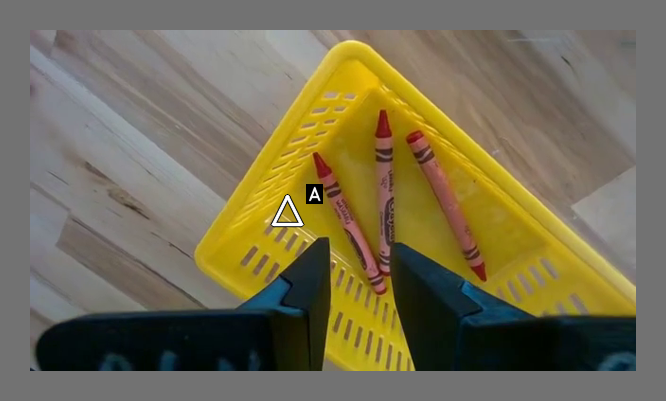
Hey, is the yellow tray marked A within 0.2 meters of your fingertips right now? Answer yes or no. Yes.
